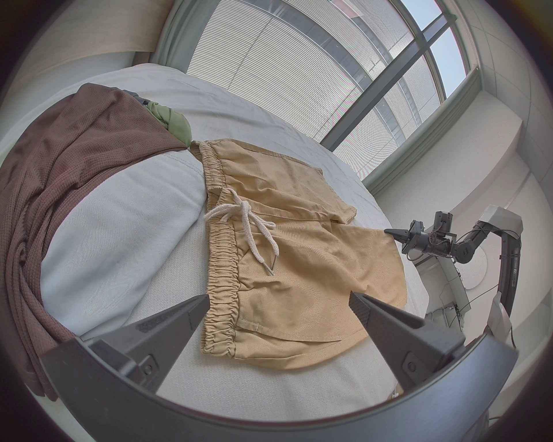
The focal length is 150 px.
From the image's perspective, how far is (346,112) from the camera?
111.7 cm

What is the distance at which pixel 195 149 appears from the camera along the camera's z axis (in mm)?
233

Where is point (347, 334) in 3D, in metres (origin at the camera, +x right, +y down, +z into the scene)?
(0.115, 0.181, 0.188)

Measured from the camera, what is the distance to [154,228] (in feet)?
0.39

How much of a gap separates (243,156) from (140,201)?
0.19m

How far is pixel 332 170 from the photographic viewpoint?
30.09 inches

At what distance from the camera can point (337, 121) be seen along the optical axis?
118.1 cm

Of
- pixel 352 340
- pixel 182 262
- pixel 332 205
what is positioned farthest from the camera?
pixel 332 205

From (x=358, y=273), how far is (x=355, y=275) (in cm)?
1.7

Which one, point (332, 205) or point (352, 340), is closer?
point (352, 340)

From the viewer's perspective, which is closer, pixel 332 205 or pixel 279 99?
pixel 332 205

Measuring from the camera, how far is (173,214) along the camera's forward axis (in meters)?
0.14

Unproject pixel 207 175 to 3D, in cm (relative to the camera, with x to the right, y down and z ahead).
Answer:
(-9.6, -6.5, 19.3)

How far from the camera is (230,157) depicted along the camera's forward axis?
24.0 centimetres

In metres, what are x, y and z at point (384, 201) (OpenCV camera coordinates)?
(1.404, -0.257, 1.654)

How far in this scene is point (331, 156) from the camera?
44.30 inches

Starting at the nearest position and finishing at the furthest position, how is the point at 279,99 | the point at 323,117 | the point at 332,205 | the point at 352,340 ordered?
the point at 352,340
the point at 332,205
the point at 279,99
the point at 323,117

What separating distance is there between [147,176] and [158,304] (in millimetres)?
128

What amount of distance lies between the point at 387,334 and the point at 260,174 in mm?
252

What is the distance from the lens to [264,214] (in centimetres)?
22.9

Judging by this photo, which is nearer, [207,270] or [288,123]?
[207,270]

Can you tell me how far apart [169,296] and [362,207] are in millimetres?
771

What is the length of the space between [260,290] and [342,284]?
163 mm
